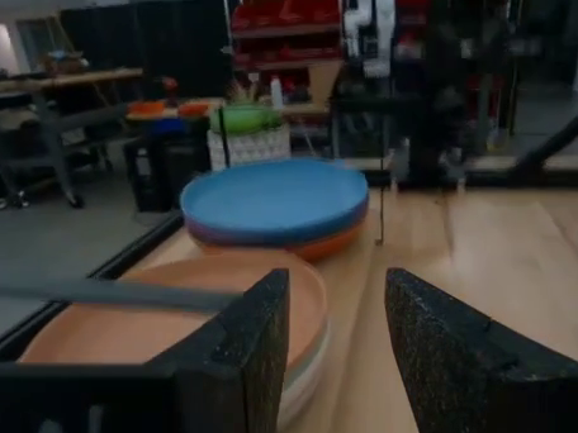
camera range to the terracotta brown plate at (152, 334): 30.3 centimeters
further back: the surface at (23, 175) or the surface at (23, 23): the surface at (23, 23)
pixel of the blue plate: (276, 198)
